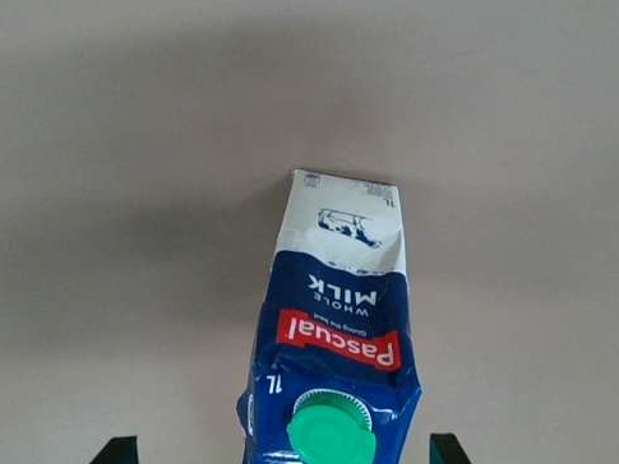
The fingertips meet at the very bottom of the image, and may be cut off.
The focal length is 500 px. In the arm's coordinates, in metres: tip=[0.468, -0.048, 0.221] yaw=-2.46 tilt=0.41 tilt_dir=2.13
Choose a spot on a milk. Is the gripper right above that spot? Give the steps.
Milk: pixel (335, 363)
Where the gripper would land: (294, 359)
Gap right in the image ≈ 0.016 m
Gap up in the image ≈ -0.004 m
Image right, in the arm's axes = (cos(yaw), sin(yaw)) = (cos(-2.46), sin(-2.46)) = (-0.777, -0.630)
Image up, in the arm's axes = (-sin(yaw), cos(yaw)) = (0.630, -0.777)
Move = gap right × image right + gap up × image up = 0.016 × (-0.777, -0.630) + (-0.004) × (0.630, -0.777) = (-0.015, -0.007) m
New position = tip + move = (0.468, -0.048) + (-0.015, -0.007) = (0.453, -0.055) m
Distance to move = √((-0.015)² + (-0.007)²) = 0.017 m
Lined up (within 0.02 m)? 0.017 < 0.02, so yes
